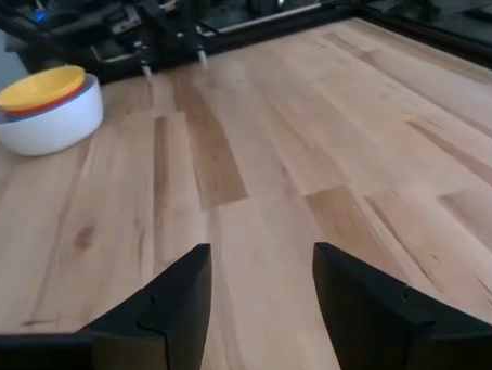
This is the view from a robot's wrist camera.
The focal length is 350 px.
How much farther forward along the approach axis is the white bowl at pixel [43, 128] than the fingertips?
345 mm
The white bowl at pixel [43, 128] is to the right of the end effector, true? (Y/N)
N
